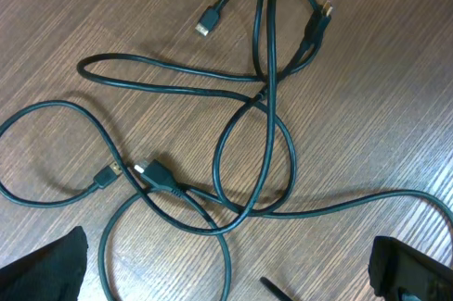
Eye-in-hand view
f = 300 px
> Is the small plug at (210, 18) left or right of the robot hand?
left
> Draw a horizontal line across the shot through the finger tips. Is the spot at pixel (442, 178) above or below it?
above
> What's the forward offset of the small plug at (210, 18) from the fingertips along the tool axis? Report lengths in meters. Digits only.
0.251
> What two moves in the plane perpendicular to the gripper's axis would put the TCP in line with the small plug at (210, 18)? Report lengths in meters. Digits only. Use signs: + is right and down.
(-0.024, -0.057)
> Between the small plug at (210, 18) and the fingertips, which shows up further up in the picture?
the small plug at (210, 18)
